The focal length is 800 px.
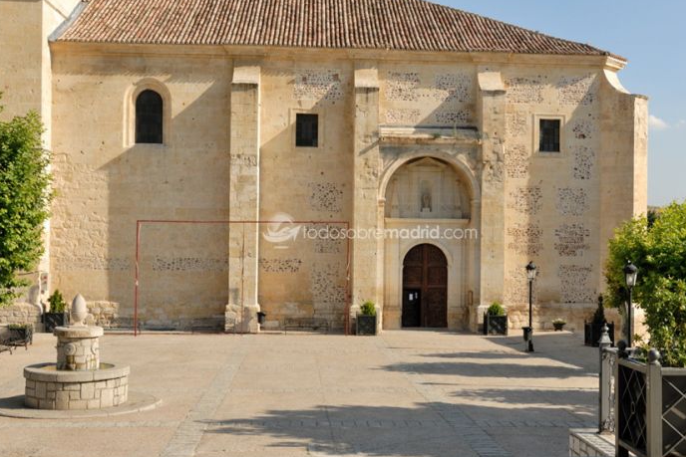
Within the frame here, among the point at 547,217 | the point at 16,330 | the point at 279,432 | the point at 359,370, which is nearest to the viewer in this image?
the point at 279,432

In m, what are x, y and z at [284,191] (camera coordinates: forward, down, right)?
(26.71, -1.24, -1.94)

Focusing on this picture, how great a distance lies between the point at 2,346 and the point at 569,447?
659 inches

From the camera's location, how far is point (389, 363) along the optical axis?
18.8 m

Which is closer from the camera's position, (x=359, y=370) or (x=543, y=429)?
(x=543, y=429)

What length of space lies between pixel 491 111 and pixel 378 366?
37.3 feet

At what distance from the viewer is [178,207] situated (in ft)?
86.8

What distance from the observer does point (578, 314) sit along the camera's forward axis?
2700 centimetres

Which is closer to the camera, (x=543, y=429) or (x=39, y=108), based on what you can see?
(x=543, y=429)

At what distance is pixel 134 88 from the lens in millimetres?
26441

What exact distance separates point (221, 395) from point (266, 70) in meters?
15.2

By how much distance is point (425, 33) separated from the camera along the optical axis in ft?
90.4

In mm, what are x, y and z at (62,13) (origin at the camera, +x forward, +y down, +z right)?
(26305, -7056, -9179)

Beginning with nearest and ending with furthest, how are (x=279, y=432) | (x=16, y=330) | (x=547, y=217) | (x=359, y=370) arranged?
(x=279, y=432)
(x=359, y=370)
(x=16, y=330)
(x=547, y=217)

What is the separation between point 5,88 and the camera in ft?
81.5

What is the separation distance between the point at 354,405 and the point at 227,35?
55.0 ft

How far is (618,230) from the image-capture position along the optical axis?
21.6 meters

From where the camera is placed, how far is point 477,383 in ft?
51.9

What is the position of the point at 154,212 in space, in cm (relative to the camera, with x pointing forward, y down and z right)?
(2642, -53, -619)

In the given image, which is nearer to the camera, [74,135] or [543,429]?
[543,429]

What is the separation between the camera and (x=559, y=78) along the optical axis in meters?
27.2

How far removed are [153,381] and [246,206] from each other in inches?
427

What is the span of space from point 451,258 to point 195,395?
14579 millimetres
